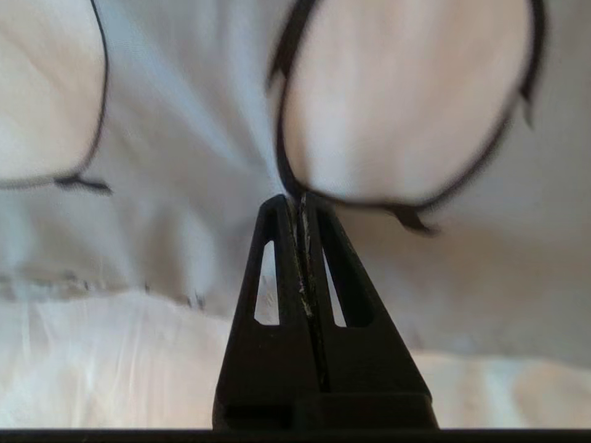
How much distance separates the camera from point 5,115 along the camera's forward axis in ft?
0.39

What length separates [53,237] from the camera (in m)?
0.14

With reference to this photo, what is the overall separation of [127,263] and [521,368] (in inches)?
7.85

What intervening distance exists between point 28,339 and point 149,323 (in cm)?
7.8

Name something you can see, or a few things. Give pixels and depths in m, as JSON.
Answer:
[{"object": "pillow", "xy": [180, 153], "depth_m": 0.127}]

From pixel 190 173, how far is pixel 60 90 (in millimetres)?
47

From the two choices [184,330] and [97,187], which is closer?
[97,187]

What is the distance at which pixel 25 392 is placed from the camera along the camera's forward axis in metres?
0.22

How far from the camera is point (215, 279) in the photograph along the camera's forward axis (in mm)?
149

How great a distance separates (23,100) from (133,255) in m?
0.06

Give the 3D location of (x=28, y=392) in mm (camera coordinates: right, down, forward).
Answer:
(-159, 102, 224)

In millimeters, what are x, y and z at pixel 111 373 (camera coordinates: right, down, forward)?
(-107, 89, 223)

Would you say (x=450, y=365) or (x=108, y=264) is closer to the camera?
(x=108, y=264)

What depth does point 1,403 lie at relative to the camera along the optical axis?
22.4 cm

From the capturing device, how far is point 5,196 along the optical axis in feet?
0.43

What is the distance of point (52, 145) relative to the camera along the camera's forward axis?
0.404ft

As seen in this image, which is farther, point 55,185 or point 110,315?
point 110,315

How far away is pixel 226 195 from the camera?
132 mm
